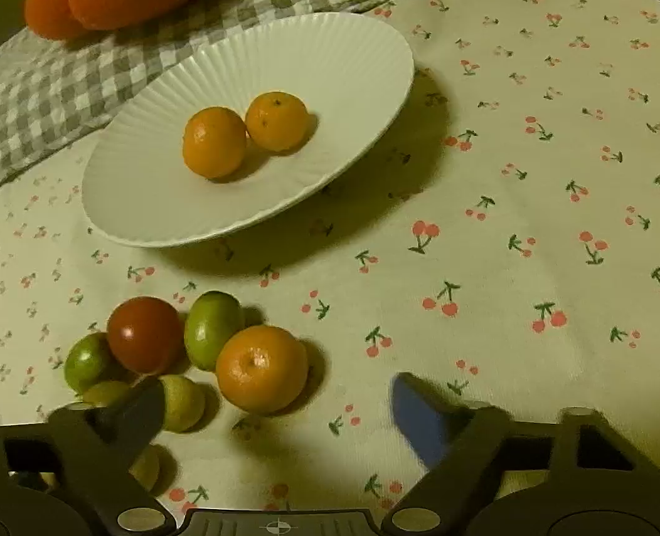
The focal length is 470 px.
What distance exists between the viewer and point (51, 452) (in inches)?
2.86

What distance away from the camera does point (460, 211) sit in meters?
0.208

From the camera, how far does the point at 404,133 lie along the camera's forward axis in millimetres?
250

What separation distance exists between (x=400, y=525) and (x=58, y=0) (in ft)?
1.521

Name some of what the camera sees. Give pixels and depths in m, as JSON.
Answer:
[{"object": "red tomato", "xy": [145, 342], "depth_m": 0.192}, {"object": "white ribbed plate", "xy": [335, 51], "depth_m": 0.279}]

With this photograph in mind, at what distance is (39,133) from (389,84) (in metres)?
0.338

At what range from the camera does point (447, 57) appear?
0.286 meters

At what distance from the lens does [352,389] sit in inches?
6.81

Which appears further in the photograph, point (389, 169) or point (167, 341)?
point (389, 169)

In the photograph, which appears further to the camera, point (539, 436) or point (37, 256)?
point (37, 256)

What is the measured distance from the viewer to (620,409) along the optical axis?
0.136 meters

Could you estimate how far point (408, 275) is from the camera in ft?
0.642

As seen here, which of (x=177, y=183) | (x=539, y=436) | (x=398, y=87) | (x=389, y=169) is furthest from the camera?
(x=177, y=183)

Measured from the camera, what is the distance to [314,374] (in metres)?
0.182

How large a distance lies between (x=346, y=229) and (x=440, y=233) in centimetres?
4.5

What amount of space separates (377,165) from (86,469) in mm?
207

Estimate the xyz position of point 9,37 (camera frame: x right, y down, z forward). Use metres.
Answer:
(-0.643, -0.482, 0.707)

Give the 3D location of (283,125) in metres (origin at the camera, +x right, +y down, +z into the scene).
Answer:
(-0.025, -0.079, 0.250)
